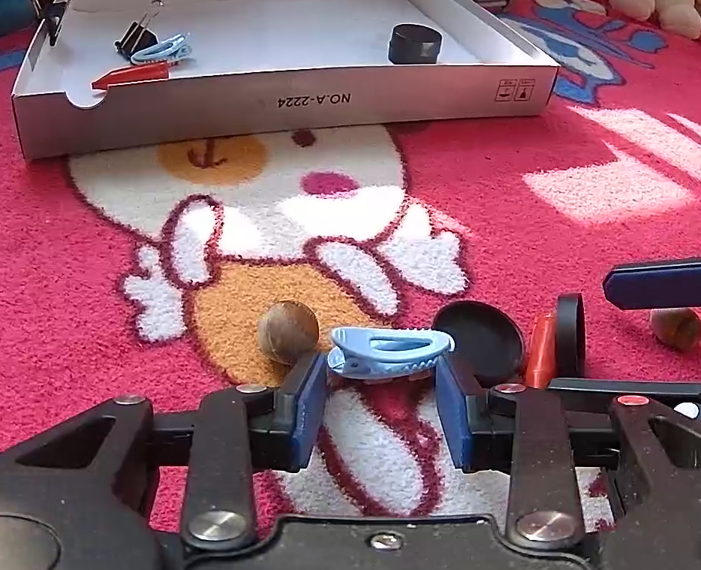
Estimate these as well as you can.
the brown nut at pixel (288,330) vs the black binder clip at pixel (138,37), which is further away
The black binder clip
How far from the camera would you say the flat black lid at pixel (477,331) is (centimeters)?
18.9 cm
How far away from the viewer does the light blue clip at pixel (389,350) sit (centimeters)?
16.8 cm
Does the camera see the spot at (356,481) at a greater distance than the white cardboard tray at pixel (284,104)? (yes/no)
No
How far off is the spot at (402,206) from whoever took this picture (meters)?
0.241 m
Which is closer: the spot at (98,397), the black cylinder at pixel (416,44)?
The spot at (98,397)
